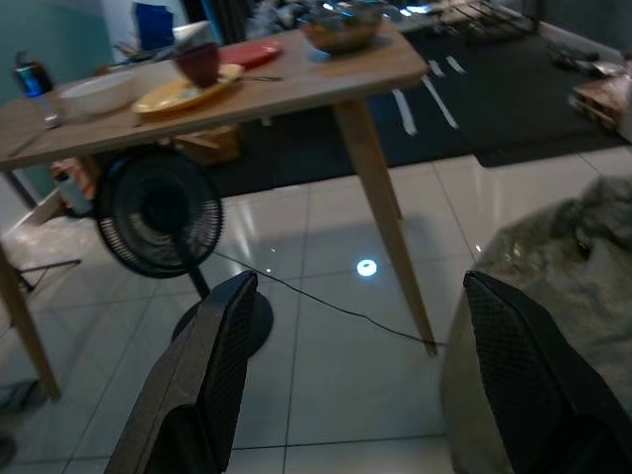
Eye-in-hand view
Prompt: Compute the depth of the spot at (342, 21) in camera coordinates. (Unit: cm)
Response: around 73.9 centimetres

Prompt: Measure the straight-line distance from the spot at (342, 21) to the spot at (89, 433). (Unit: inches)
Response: around 44.4 inches

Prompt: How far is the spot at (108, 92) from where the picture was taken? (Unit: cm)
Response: around 80.3 centimetres

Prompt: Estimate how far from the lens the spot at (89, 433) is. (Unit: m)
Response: around 1.027 metres

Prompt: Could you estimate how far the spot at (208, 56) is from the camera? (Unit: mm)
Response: around 733 millimetres

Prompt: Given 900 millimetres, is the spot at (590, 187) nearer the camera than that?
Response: yes

